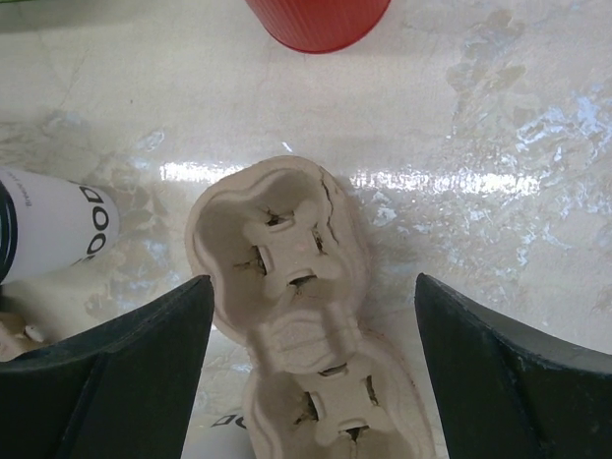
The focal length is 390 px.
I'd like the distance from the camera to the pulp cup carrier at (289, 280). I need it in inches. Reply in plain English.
Approximately 10.6 in.

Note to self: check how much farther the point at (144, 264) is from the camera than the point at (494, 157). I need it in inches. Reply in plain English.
Around 2.7 in deeper.

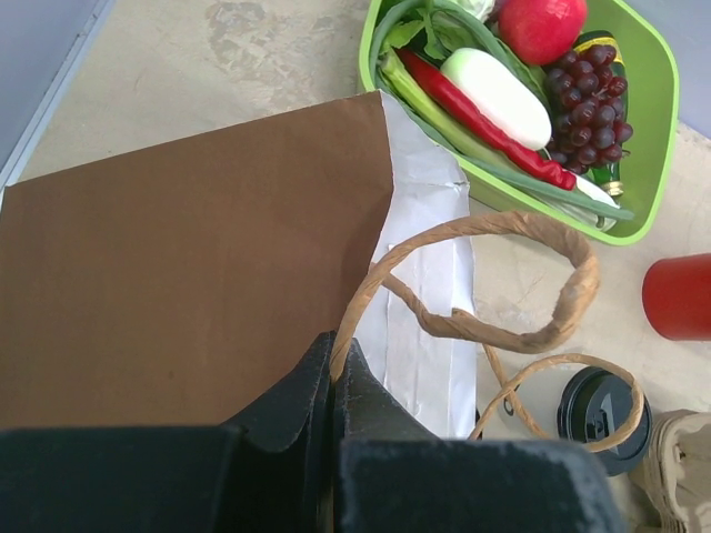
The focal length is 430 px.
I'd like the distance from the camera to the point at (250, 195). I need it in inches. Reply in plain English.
Approximately 7.5 in.

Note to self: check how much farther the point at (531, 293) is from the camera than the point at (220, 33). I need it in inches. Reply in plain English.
Around 3.1 in deeper.

